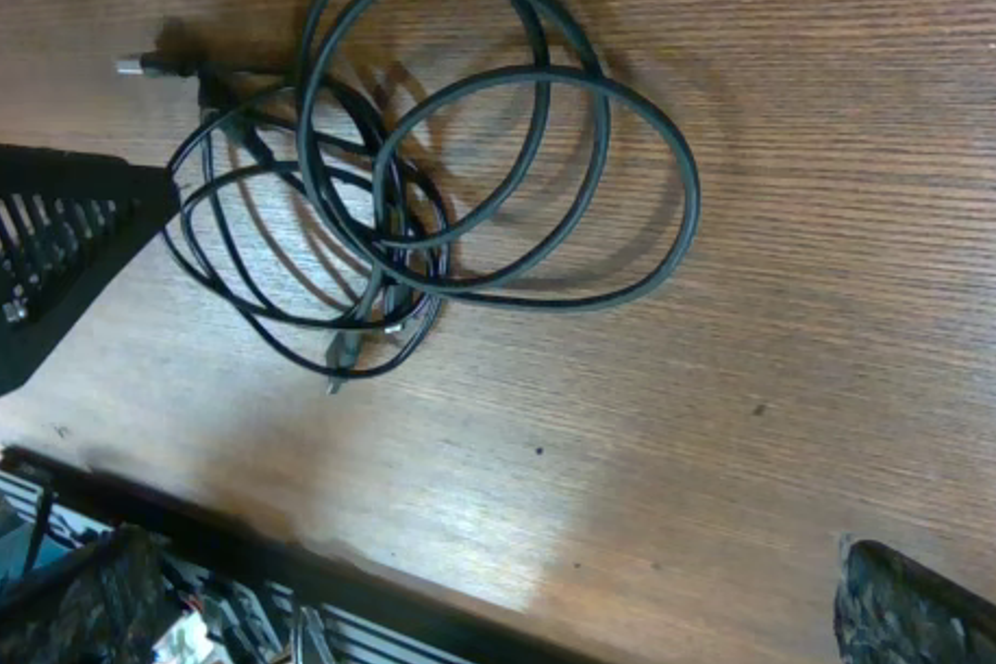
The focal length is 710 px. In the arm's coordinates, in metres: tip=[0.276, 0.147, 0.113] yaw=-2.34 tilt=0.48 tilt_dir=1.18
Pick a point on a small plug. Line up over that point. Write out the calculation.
Small plug: at (344, 349)
Going straight down, the gripper lands at: (712, 209)
Error right in the picture: about -0.133 m
Error up in the picture: about -0.090 m
Picture right, in the arm's axes = (cos(yaw), sin(yaw)) = (cos(-2.34), sin(-2.34)) = (-0.696, -0.718)
Picture up, in the arm's axes = (-sin(yaw), cos(yaw)) = (0.718, -0.696)
Move = error right * picture right + error up * picture up = -0.133 * (-0.696, -0.718) + (-0.090) * (0.718, -0.696) = (0.028, 0.158) m
Goal = tip + move = (0.276, 0.147) + (0.028, 0.158) = (0.304, 0.305) m
Length of the move = sqrt(0.028^2 + 0.158^2) = 0.160 m
Lined up to begin with (within 0.02 m)? 0.160 >= 0.02, so no
